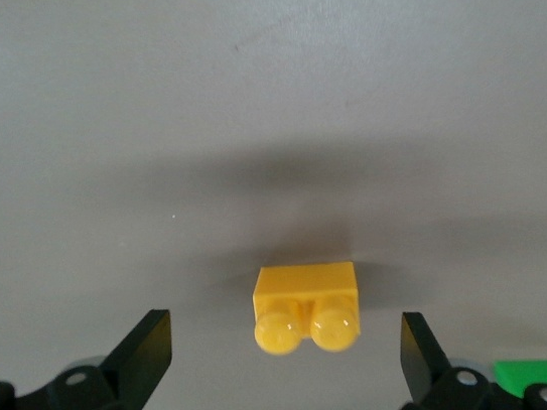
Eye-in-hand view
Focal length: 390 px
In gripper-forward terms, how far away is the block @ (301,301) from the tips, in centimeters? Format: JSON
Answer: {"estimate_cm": 6.2}
